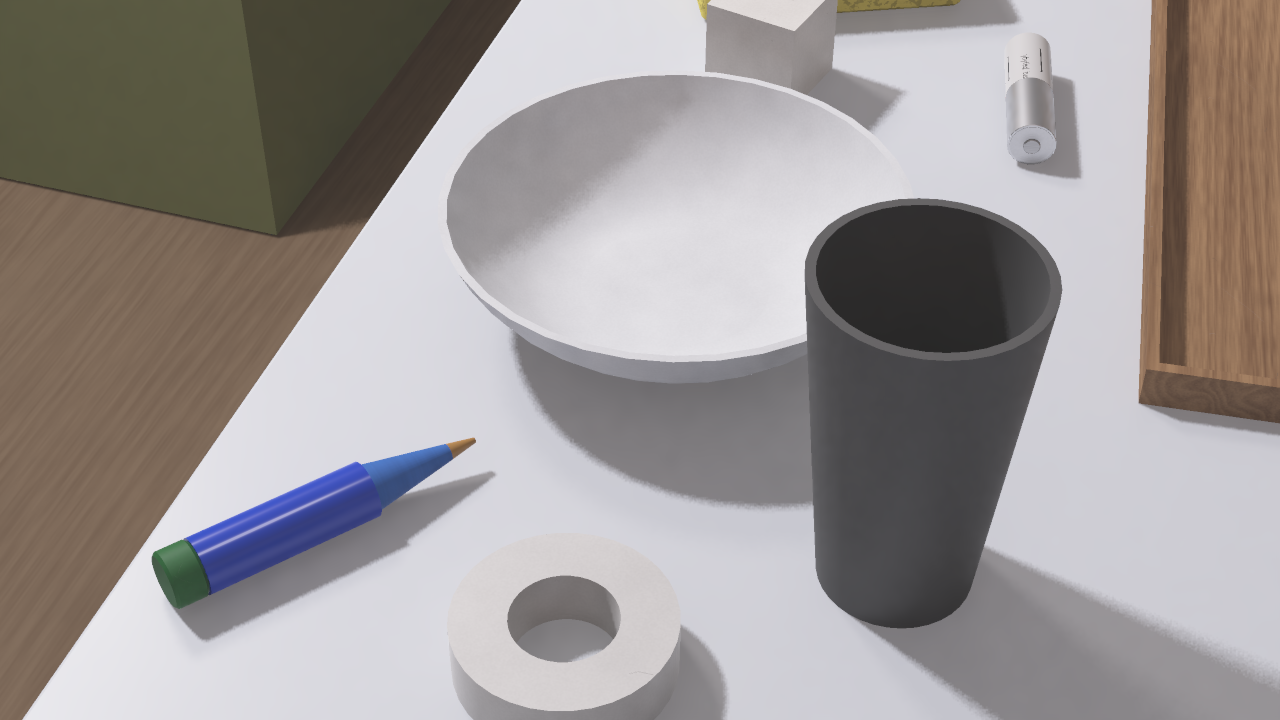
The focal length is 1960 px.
- What's the z-distance of the marker @ <291, 523> from the camera?
(1) 0.582 metres
(2) 1.216 metres
- (1)
- Is the cup @ <916, 411> further back in the scene than the battery @ <1029, 99>?
(1) Yes
(2) No
- (2)
- Estimate the camera's range to the point at <1273, 407>.
(1) 0.295 metres
(2) 0.636 metres
(3) 0.137 metres
(4) 1.369 metres
- (2)
- Please tell me the depth of the point at <692, 257> as seen from the camera.
(1) 0.328 metres
(2) 0.696 metres
(3) 0.154 metres
- (2)
